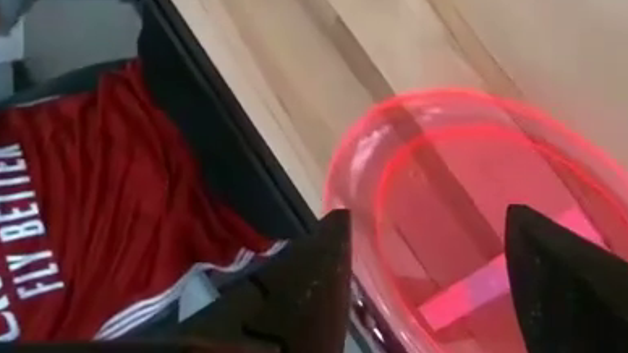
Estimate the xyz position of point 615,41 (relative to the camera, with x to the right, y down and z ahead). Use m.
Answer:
(0.081, -0.036, 0.129)

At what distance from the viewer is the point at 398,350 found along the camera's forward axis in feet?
0.872

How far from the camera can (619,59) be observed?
0.426 feet

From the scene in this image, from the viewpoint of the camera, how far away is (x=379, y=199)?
216mm

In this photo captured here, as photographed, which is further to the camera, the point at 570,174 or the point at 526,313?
the point at 570,174

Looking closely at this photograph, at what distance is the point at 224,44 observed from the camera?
28.1 centimetres

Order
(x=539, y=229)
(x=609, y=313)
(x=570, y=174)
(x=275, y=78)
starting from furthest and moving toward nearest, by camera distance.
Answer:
(x=275, y=78)
(x=570, y=174)
(x=539, y=229)
(x=609, y=313)

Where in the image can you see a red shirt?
[47, 221]

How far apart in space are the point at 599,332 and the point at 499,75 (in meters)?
0.113

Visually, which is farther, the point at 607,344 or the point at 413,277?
the point at 413,277

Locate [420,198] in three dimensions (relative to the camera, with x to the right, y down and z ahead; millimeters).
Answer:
(42, 9, 205)

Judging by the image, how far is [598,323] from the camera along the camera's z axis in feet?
0.214

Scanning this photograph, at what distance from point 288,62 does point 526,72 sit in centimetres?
12.1

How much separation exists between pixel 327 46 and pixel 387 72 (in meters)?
0.034

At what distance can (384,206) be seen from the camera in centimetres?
21.6

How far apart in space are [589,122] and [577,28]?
0.029 metres

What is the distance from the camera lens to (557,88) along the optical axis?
0.147m

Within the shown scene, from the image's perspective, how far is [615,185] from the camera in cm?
14.7
